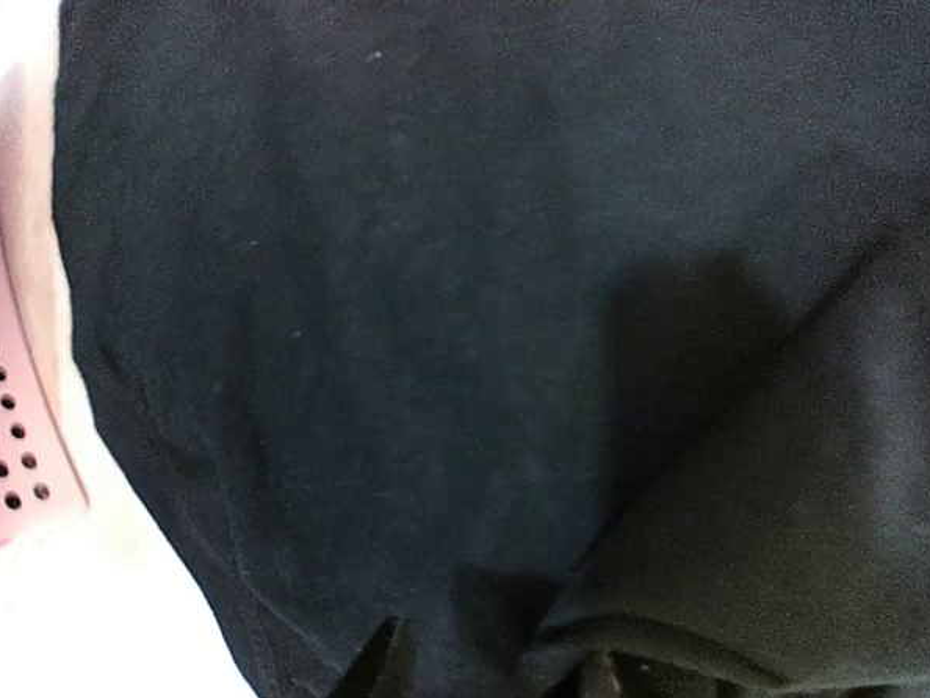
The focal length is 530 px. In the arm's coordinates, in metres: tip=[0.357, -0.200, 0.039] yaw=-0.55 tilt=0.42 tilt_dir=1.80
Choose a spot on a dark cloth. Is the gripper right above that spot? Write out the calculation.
Dark cloth: at (467, 315)
Going straight down, the gripper lands at: (532, 572)
Error right in the image ≈ -0.018 m
Error up in the image ≈ 0.060 m
Image right, in the arm's axes = (cos(yaw), sin(yaw)) = (cos(-0.55), sin(-0.55)) = (0.853, -0.523)
Image up, in the arm's axes = (-sin(yaw), cos(yaw)) = (0.523, 0.853)
Move = error right · image right + error up · image up = -0.018 · (0.853, -0.523) + 0.060 · (0.523, 0.853) = (0.016, 0.061) m
Goal = tip + move = (0.357, -0.200) + (0.016, 0.061) = (0.373, -0.139) m
Distance to move = √(0.016² + 0.061²) = 0.063 m
Lined up (within 0.02 m)? 0.063 ≥ 0.02, so no
